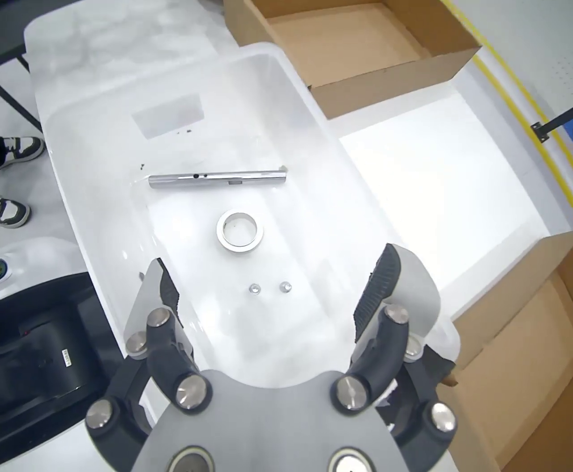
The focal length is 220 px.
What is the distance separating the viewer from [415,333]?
0.264 ft

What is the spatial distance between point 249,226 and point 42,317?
540 millimetres

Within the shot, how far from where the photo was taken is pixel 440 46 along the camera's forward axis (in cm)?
31.6

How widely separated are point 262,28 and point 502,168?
425 millimetres

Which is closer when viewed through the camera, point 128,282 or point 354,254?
point 128,282

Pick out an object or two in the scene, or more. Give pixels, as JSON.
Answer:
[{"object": "clear bin", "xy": [312, 233]}]

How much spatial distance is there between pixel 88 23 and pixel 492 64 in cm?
233.7

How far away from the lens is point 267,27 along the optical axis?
0.220m

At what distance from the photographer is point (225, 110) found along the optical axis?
10.99 inches

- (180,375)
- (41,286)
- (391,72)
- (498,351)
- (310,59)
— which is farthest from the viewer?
(41,286)

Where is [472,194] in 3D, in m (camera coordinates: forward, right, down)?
(0.308, 0.301, -0.068)

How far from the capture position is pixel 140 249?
226mm

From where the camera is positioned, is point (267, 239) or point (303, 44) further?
point (303, 44)

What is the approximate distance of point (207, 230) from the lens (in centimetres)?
24.1

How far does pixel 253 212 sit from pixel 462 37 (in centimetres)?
42.8

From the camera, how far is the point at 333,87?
0.787 feet

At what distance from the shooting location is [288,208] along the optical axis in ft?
0.851

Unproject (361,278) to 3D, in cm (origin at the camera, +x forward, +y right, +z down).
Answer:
(25.0, 9.9, 4.8)
